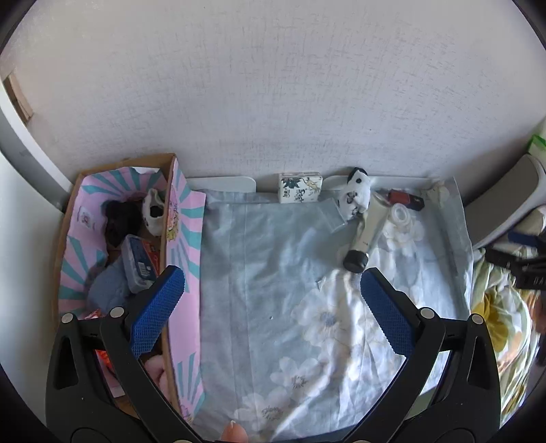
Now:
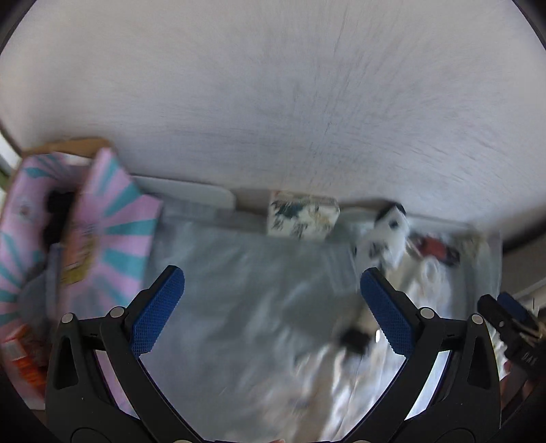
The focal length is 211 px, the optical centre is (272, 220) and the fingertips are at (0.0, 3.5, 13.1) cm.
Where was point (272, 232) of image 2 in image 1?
[283, 199]
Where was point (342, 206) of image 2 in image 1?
[324, 176]
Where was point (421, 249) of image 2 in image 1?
[389, 199]
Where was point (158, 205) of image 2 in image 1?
[205, 197]
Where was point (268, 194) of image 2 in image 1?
[277, 176]
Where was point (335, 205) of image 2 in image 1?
[319, 175]
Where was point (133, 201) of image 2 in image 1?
[188, 196]
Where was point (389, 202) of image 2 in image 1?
[353, 168]
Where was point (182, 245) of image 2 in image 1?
[226, 219]
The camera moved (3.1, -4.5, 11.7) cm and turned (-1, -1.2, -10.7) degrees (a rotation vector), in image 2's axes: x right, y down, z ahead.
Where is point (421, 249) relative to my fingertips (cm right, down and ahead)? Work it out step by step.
In image 1: (389, 199)
Lens distortion: too large to triangulate
Depth by eye ≈ 23.0 cm
Right of the camera ≈ 20.1 cm
Down from the camera ≈ 3.9 cm
Offset = (right, down, depth) − fingertips = (20.1, 3.9, 23.0) − (0.0, 3.5, 13.1) = (20.1, 0.4, 9.9) cm
Between the fingers? no
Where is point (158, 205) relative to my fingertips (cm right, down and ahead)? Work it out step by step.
In image 1: (205, 197)
Lens distortion: too large to triangulate
Depth by eye ≈ 20.6 cm
Right of the camera ≈ -12.4 cm
Down from the camera ≈ -1.6 cm
Offset = (right, down, depth) − fingertips = (-12.4, -1.6, 20.6) − (0.0, 3.5, 13.1) = (-12.4, -5.1, 7.5) cm
Between the fingers? no
